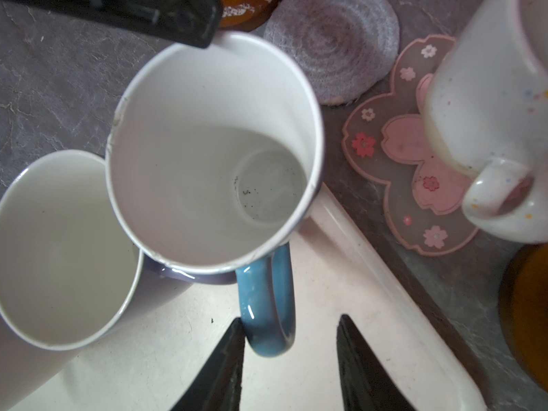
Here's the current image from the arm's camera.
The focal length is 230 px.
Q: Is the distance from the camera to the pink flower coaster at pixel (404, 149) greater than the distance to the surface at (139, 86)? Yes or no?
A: Yes
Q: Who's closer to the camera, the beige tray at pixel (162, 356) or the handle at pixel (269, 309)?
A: The handle
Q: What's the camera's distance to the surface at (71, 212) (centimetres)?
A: 14.5 centimetres
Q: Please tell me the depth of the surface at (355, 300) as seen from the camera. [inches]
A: 6.5 inches
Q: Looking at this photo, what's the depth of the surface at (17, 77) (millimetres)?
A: 256 millimetres
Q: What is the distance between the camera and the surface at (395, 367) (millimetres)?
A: 156 millimetres
